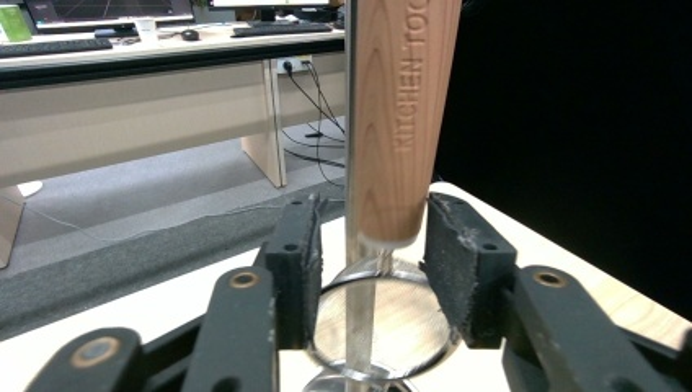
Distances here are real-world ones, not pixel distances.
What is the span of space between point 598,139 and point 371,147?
0.988m

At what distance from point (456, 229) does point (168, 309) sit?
0.439 m

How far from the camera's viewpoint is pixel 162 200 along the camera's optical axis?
1.801m

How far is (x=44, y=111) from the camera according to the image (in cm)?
122.4

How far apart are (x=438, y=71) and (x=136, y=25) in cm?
175.8

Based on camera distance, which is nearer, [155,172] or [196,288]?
[196,288]

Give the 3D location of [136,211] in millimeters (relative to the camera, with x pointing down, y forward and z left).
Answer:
(73, 1706, 1017)

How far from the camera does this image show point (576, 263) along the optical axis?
0.512 meters

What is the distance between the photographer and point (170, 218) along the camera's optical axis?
1672 millimetres

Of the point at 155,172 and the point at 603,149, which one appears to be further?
the point at 155,172

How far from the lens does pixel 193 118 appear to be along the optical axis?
150.4 centimetres

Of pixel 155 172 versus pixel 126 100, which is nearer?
pixel 126 100

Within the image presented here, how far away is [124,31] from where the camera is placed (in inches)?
59.63

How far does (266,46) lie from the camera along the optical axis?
1.130 metres

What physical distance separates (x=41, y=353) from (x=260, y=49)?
994 mm

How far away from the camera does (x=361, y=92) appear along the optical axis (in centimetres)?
8.7

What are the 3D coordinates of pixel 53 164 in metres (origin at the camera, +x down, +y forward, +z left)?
(-0.120, 1.308, 1.092)
